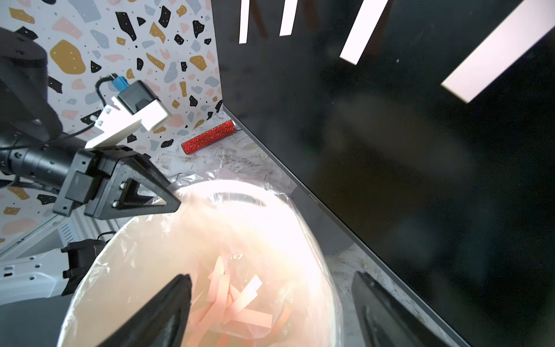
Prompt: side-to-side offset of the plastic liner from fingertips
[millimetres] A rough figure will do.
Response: left by 57

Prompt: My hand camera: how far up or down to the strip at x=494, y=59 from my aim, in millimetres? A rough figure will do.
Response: up by 92

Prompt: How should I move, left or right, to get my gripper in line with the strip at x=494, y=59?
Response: right

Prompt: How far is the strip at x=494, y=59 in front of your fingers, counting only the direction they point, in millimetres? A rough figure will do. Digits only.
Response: 73

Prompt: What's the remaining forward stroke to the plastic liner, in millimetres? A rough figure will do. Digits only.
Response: 174

